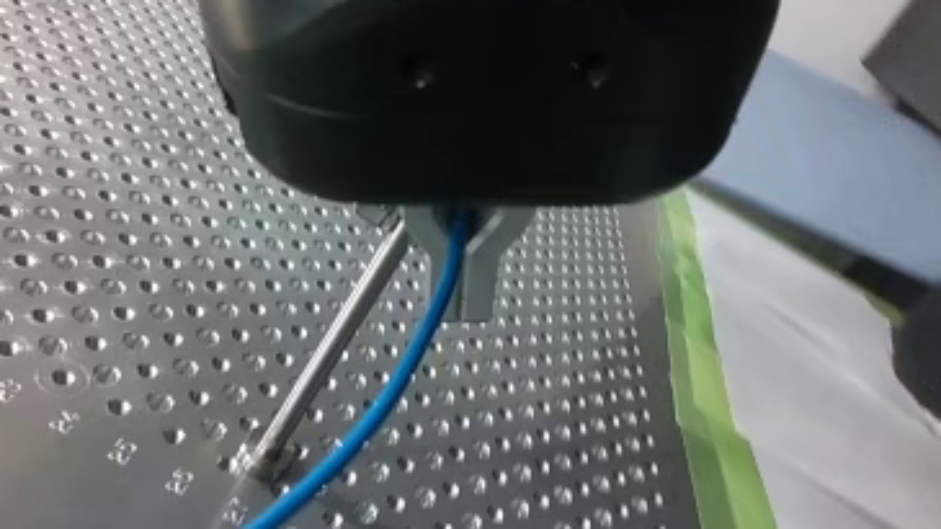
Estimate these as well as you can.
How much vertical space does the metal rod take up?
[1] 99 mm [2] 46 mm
1

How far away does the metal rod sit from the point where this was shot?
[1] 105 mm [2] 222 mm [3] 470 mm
2

